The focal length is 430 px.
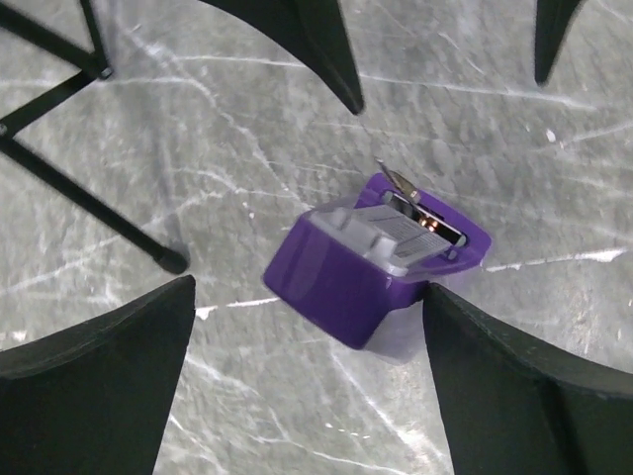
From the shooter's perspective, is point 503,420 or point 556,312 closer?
point 503,420

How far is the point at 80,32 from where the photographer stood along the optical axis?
1.324 feet

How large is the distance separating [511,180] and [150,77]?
1.026 ft

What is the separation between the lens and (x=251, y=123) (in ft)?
1.15

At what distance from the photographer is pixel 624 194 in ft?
0.90

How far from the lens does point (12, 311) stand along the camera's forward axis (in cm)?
41.2

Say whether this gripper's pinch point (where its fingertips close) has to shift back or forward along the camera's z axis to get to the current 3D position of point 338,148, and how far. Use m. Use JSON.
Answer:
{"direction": "forward", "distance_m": 0.181}

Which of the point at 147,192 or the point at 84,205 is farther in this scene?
the point at 147,192

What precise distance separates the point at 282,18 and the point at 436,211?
0.494 feet

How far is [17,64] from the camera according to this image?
0.42 meters

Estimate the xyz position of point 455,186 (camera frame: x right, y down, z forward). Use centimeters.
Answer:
(10.0, -3.7, 30.5)

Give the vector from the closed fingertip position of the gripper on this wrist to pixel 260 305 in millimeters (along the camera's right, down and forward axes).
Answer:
(-42, 36, 193)

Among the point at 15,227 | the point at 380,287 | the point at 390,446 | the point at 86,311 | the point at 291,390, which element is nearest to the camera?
the point at 380,287

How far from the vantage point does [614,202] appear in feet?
0.91

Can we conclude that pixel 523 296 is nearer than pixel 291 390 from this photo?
Yes

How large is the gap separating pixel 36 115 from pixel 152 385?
0.26m

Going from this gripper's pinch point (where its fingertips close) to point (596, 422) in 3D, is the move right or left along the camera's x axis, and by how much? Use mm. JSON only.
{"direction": "right", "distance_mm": 40}

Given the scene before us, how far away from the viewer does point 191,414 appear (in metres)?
0.35

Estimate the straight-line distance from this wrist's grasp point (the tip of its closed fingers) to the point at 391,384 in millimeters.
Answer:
195

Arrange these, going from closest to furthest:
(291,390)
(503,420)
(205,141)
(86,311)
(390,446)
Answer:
(503,420), (390,446), (291,390), (205,141), (86,311)

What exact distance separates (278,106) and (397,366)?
0.22 m

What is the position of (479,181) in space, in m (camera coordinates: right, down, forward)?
(0.116, -0.040, 0.301)

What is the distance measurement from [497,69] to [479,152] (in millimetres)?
61

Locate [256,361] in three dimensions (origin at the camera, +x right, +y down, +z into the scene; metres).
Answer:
(-0.048, 0.099, 0.342)

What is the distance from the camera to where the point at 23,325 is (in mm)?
408

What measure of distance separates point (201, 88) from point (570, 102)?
285mm

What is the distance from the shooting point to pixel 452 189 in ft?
1.00
